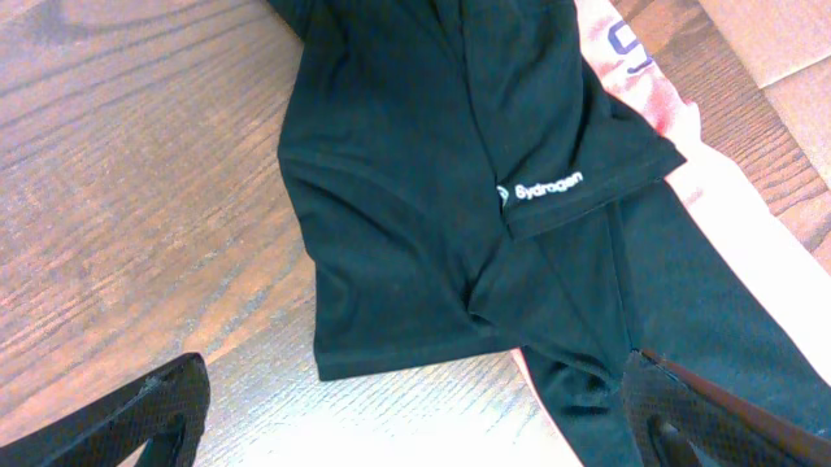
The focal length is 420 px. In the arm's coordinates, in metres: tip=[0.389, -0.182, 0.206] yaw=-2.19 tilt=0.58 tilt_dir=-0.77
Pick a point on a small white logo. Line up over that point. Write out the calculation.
Small white logo: at (526, 192)
Where the gripper would land: (383, 321)
Offset right in the image ≈ 0.100 m
Offset up in the image ≈ 0.092 m
Image right, in the arm's axes = (cos(yaw), sin(yaw)) = (cos(-2.19), sin(-2.19)) = (-0.580, -0.814)
Image up, in the arm's axes = (-sin(yaw), cos(yaw)) = (0.814, -0.580)
Move = offset right * image right + offset up * image up = 0.100 * (-0.580, -0.814) + 0.092 * (0.814, -0.580) = (0.017, -0.135) m
New position = tip + move = (0.389, -0.182) + (0.017, -0.135) = (0.406, -0.317) m
Distance to move = sqrt(0.017^2 + (-0.135)^2) = 0.136 m
Lined up before the move (within 0.02 m)? 0.136 >= 0.02, so no
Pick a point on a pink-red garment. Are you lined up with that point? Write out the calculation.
Pink-red garment: at (786, 279)
Where the gripper would land: (383, 321)
Offset right in the image ≈ 0.320 m
Offset up in the image ≈ 0.033 m
Image right, in the arm's axes = (cos(yaw), sin(yaw)) = (cos(-2.19), sin(-2.19)) = (-0.580, -0.814)
Image up, in the arm's axes = (-sin(yaw), cos(yaw)) = (0.814, -0.580)
Move = offset right * image right + offset up * image up = 0.320 * (-0.580, -0.814) + 0.033 * (0.814, -0.580) = (-0.159, -0.280) m
New position = tip + move = (0.389, -0.182) + (-0.159, -0.280) = (0.230, -0.462) m
Distance to move = sqrt((-0.159)^2 + (-0.280)^2) = 0.322 m
Lined up (within 0.02 m)? 0.322 >= 0.02, so no
